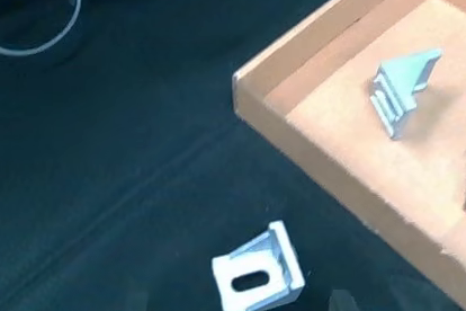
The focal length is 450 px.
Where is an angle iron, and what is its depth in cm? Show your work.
Position in the image: (258, 270)
Edges: (246, 243), (268, 308)
Size in the image = sqrt((268 - 246)^2 + (308 - 243)^2) = 69 px
Real size ≈ 3.6 cm
Distance from the camera = focal length * real size / size in the image = 450 * 3.6 / 69 = 23.5 cm
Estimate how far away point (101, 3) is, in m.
0.37
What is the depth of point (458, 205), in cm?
26.7
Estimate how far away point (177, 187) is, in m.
0.28
